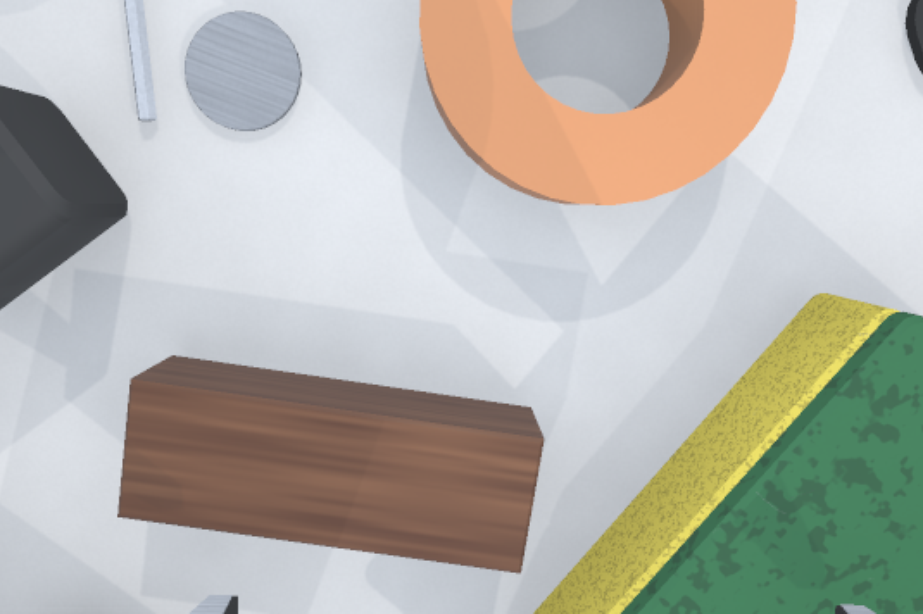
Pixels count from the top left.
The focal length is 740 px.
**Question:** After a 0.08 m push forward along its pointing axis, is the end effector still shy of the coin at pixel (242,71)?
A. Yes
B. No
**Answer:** B

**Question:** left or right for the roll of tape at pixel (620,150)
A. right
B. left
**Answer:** A

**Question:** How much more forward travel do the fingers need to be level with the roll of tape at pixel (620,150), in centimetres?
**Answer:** 2.1 cm

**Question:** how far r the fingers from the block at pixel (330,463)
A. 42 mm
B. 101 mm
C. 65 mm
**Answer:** A

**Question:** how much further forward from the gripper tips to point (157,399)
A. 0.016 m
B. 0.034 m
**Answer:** A

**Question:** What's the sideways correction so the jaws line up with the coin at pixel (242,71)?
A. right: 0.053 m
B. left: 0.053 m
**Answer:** B

